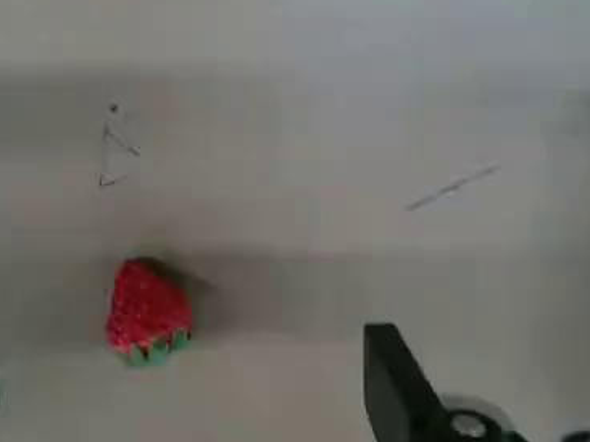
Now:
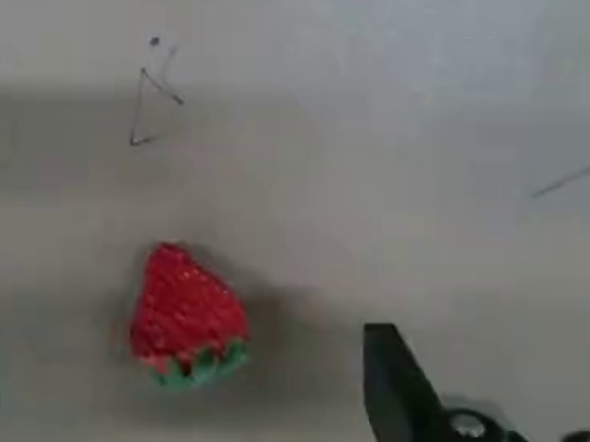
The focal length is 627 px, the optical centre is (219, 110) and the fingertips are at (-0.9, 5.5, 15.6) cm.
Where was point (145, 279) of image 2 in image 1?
[115, 288]
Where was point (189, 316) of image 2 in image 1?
[147, 315]
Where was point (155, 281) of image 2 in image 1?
[122, 289]
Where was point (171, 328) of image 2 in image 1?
[134, 324]
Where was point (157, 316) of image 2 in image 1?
[123, 315]
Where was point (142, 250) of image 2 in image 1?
[113, 265]
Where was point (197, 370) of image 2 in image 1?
[152, 353]
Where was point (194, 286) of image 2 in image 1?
[151, 292]
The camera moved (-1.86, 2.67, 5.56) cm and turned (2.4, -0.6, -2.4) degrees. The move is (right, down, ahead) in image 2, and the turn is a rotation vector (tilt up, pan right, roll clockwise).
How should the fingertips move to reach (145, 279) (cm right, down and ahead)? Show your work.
In image 1: (115, 288)
Lens distortion: small
With the camera's turn undone = (115, 288) rotated by (-2.4, 0.6, 2.4) degrees = (112, 312)
Shift in x = 112 - 145 = -33 px
Pixels from centre = 112 - 219 = -107 px
Depth = (focal length · move right - pixels from centre · move ahead) / shift = (627 · (-1.86) - (-107) · 5.56) / (-33) = (-1166.22 - (-594.92)) / (-33) = -571.3 / (-33) = 17.3 cm
Right of the camera = (x - centre x) · depth / focal length = (145 - 219) · 17.3 / 627 = -2.0 cm
Down from the camera = (y - centre y) · depth / focal length = (279 - 110) · 17.3 / 627 = 4.7 cm
From the fingertips = (right, down, depth) - fingertips = (-2.0, 4.7, 17.3) - (-0.9, 5.5, 15.6) = (-1.1, -0.8, 1.7) cm
If I closed now, would that point be between the fingertips? no
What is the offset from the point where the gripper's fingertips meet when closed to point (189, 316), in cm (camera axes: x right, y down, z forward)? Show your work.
In image 1: (147, 315)
Lens distortion: small
With the camera's turn undone = (147, 315) rotated by (-2.4, 0.6, 2.4) degrees = (143, 341)
Shift in x = 143 - 189 = -46 px
Pixels from centre = 143 - 219 = -76 px
Depth = (focal length · move right - pixels from centre · move ahead) / shift = (627 · (-1.86) - (-76) · 5.56) / (-46) = (-1166.22 - (-422.56)) / (-46) = -743.66 / (-46) = 16.2 cm
Right of the camera = (x - centre x) · depth / focal length = (189 - 219) · 16.2 / 627 = -0.8 cm
Down from the camera = (y - centre y) · depth / focal length = (316 - 110) · 16.2 / 627 = 5.3 cm
From the fingertips = (right, down, depth) - fingertips = (-0.8, 5.3, 16.2) - (-0.9, 5.5, 15.6) = (0.1, -0.2, 0.6) cm
If I closed now, would that point be between the fingertips? maybe
